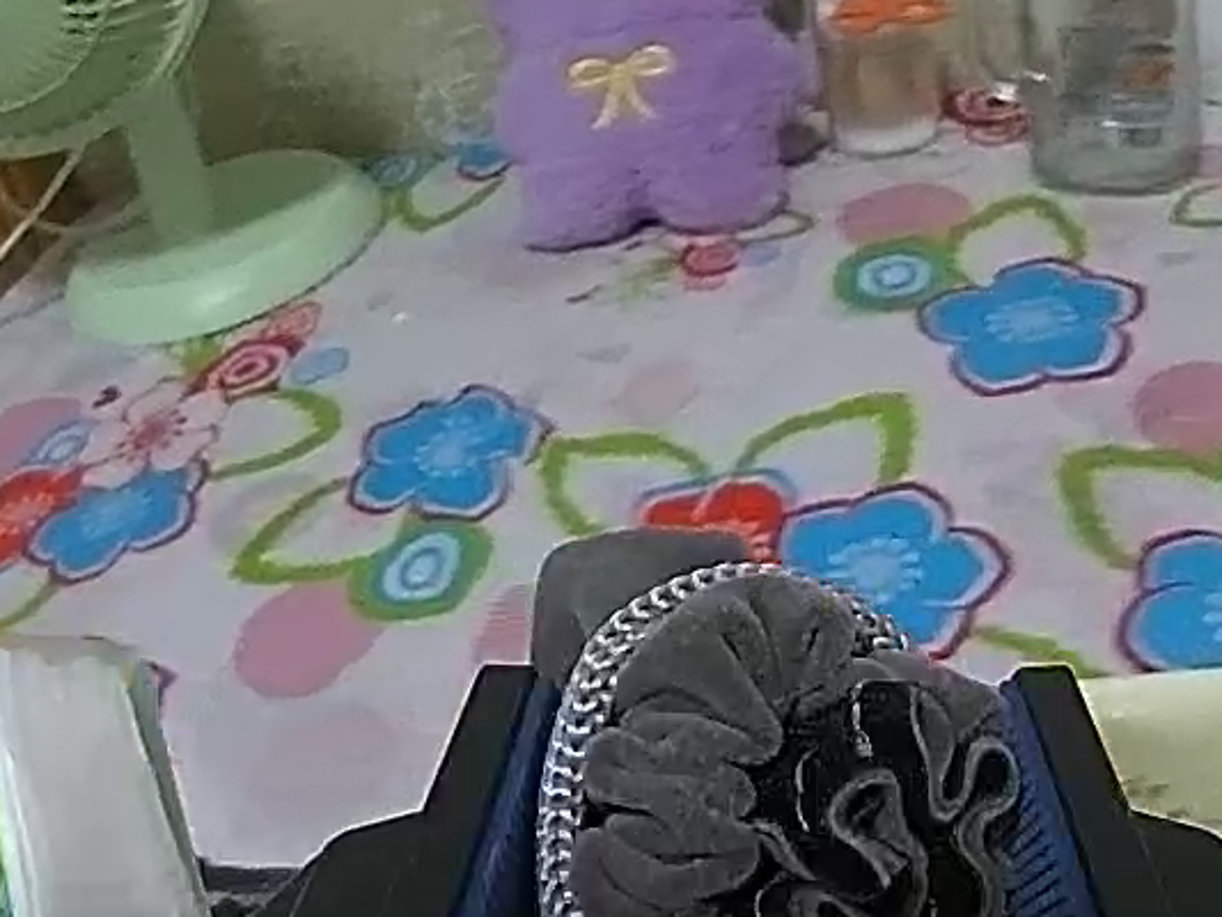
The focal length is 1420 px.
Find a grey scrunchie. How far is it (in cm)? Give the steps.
Pixel: (776, 803)
Opposite edges: (544, 841), (1007, 841)
Apparent size = 1007 - 544 = 463 px
Real size ≈ 3.4 cm
Distance from the camera = focal length * real size / apparent size = 1420 * 3.4 / 463 = 10.4 cm
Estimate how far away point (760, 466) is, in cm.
47.0
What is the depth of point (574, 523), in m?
0.455
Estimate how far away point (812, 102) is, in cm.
70.0
